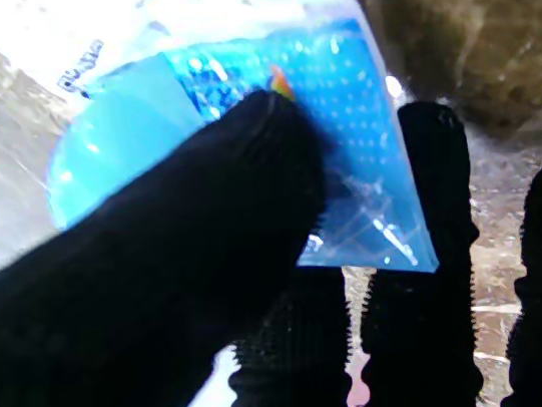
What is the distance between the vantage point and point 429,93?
0.361 feet

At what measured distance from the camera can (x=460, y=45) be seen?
0.097m

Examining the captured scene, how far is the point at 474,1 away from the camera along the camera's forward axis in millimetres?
89

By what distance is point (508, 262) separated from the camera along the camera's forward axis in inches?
5.75
